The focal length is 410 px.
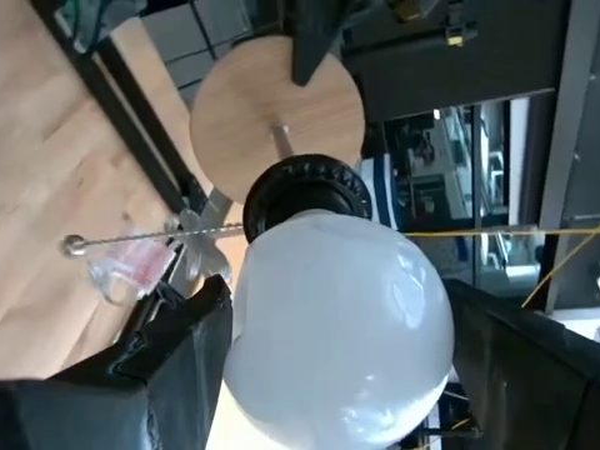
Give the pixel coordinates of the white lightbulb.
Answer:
(338, 325)

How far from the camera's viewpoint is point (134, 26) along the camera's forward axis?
61.9cm

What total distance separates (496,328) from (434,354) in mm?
20

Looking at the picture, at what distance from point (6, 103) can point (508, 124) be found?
332.3cm

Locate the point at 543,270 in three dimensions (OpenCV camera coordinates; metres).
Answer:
(2.267, 0.426, 3.737)

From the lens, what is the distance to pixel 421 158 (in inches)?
140.14

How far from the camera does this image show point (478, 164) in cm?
340.1

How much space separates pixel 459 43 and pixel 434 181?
2515 millimetres

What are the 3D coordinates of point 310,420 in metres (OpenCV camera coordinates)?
(0.002, 0.045, 0.092)

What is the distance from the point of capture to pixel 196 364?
0.08m

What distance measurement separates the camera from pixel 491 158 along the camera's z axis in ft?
11.10

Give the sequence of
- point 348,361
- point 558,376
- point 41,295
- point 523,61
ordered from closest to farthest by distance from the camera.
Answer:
point 558,376 → point 348,361 → point 41,295 → point 523,61

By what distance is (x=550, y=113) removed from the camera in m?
2.89

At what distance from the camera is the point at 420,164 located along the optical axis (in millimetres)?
3583

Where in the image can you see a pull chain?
[144,238]

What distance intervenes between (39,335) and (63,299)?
4.6 cm

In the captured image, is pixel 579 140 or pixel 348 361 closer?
pixel 348 361

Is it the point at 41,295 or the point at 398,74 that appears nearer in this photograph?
the point at 41,295

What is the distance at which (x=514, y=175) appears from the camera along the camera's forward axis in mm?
3202
